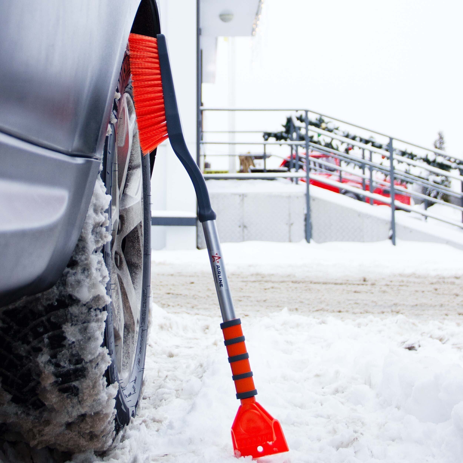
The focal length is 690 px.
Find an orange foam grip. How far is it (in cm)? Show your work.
Location: (239, 359)
Endpoints: (229, 320), (247, 398)
Apparent size = √((247 - 229)² + (398 - 320)²) = 80 px
Actual size ≈ 13.6 cm
Depth = focal length × actual size / apparent size = 690 × 13.6 / 80 = 117.3 cm
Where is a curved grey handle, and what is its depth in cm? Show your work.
Location: (178, 135)
Endpoints: (156, 36), (205, 221)
Apparent size = √((205 - 156)² + (221 - 36)²) = 191 px
Actual size ≈ 34.5 cm
Depth = focal length × actual size / apparent size = 690 × 34.5 / 191 = 124.6 cm
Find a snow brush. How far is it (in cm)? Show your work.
Location: (151, 134)
Endpoints: (135, 33), (265, 455)
Apparent size = √((265 - 135)² + (455 - 33)²) = 442 px
Actual size ≈ 78.4 cm
Depth = focal length × actual size / apparent size = 690 × 78.4 / 442 = 122.4 cm
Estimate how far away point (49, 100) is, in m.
0.819
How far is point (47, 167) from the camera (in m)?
0.834
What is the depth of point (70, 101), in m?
0.853
